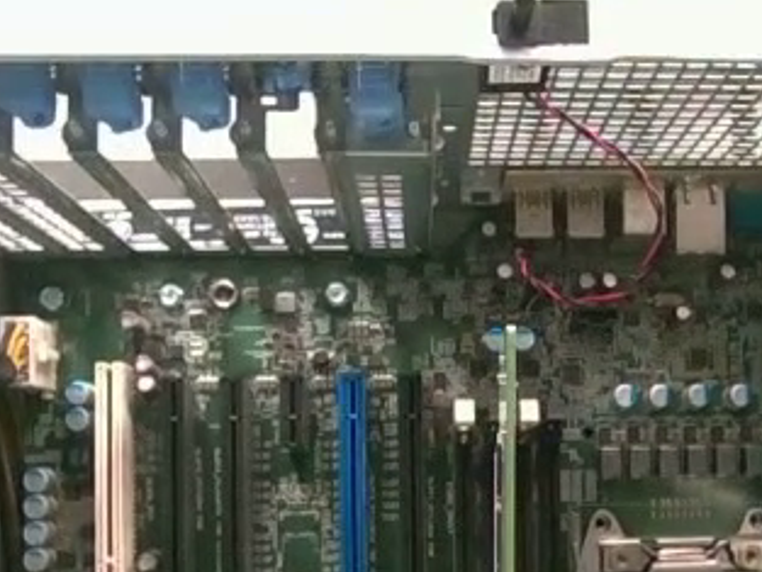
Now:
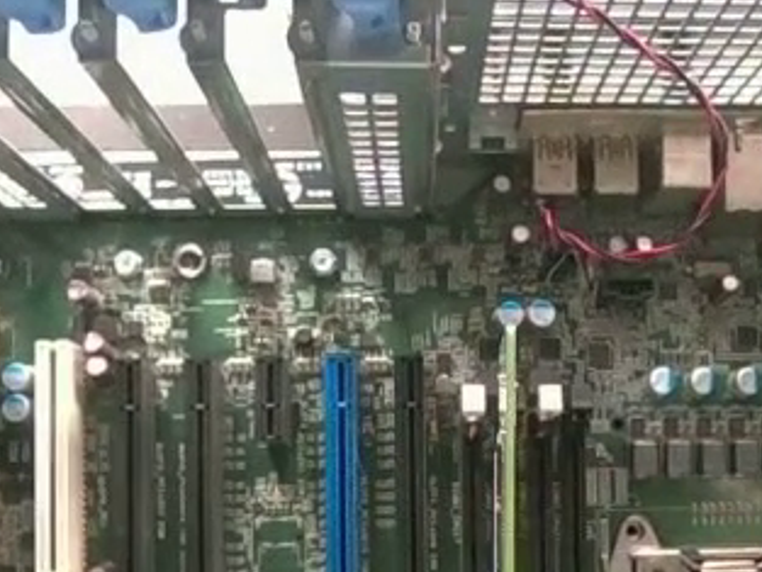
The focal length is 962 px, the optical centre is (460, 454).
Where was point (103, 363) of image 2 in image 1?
[151, 381]
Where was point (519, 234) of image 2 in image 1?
[504, 271]
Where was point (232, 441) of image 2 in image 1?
[259, 447]
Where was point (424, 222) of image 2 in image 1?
[423, 260]
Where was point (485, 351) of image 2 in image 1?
[475, 370]
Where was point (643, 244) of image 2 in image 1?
[609, 281]
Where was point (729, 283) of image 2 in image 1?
[682, 312]
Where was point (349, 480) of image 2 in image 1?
[359, 480]
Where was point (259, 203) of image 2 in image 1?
[282, 244]
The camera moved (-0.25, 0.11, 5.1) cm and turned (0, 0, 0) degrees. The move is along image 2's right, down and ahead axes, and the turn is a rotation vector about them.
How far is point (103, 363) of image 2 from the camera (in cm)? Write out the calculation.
In image 1: (151, 381)
Lens distortion: small
Without the rotation = (151, 381) rotated by (0, 0, 0) degrees = (151, 381)
Shift in x = 151 - 103 = 48 px
Pixels from centre = 151 - 460 = -309 px
Depth = (focal length × move right - pixels from centre × move ahead) / shift = (962 × (-0.25) - (-309) × 5.1) / 48 = (-240.5 - (-1575.9)) / 48 = 1335.4 / 48 = 27.8 cm
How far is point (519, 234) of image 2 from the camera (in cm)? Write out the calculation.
In image 1: (504, 271)
Lens distortion: small
Without the rotation = (504, 271) rotated by (0, 0, 0) degrees = (504, 271)
Shift in y = 271 - 234 = 37 px
Pixels from centre = 271 - 454 = -183 px
Depth = (focal length × move down - pixels from centre × move ahead) / shift = (962 × 0.11 - (-183) × 5.1) / 37 = (105.82 - (-933.3)) / 37 = 1039.12 / 37 = 28.1 cm
